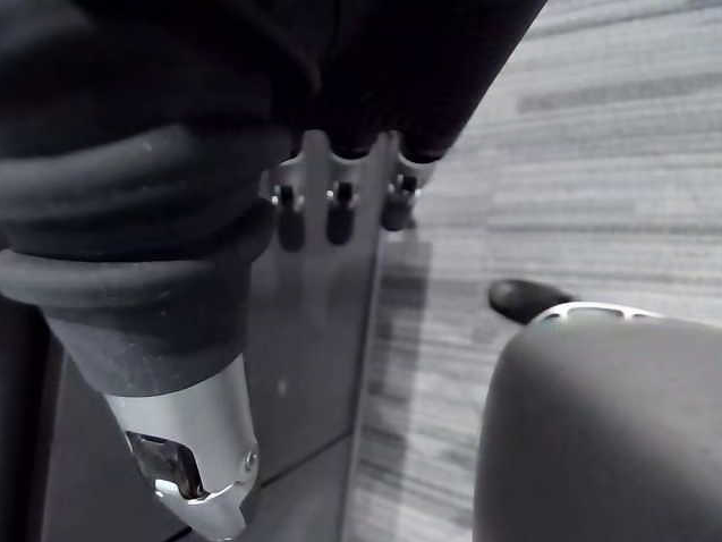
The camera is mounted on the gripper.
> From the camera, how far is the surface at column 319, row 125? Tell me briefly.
Close to 0.090 m.
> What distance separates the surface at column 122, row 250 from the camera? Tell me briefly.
Approximately 0.050 m.
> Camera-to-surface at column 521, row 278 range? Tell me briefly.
Roughly 0.578 m from the viewpoint.
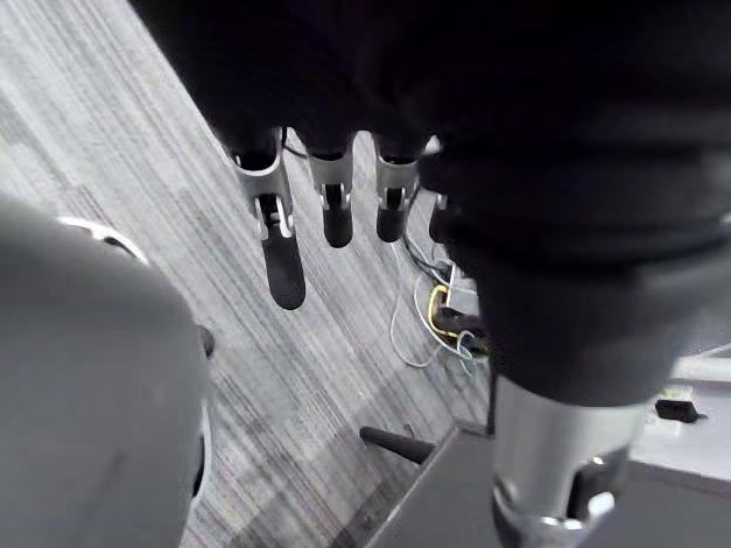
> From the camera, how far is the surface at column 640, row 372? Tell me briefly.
Close to 0.059 m.
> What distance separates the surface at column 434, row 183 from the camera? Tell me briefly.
Approximately 0.064 m.
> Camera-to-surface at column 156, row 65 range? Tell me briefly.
Roughly 0.633 m from the viewpoint.
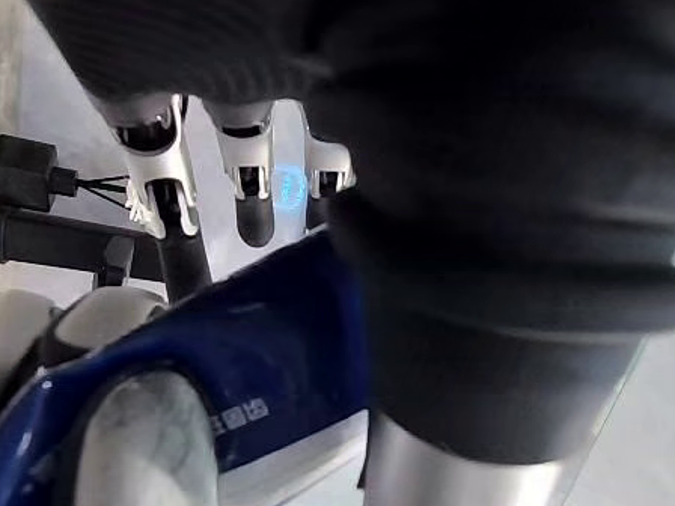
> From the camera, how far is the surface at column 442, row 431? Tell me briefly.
Close to 0.066 m.
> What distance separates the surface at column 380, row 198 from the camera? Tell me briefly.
Approximately 0.066 m.
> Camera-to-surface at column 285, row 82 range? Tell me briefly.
Roughly 0.081 m from the viewpoint.
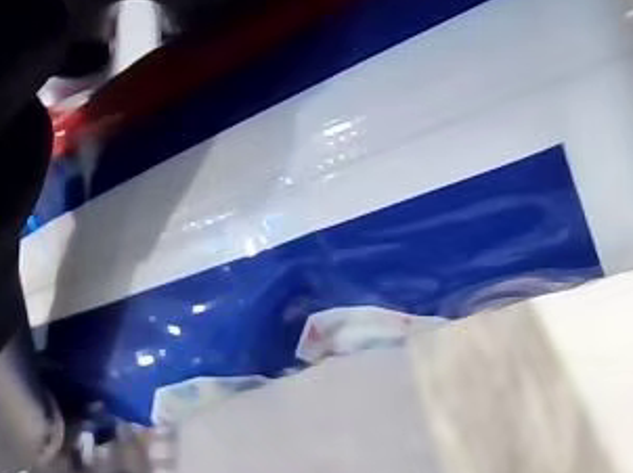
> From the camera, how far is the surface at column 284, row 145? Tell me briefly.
Close to 0.070 m.
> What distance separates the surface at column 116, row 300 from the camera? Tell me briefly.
Approximately 0.082 m.
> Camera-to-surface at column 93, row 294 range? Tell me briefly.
Roughly 0.082 m from the viewpoint.
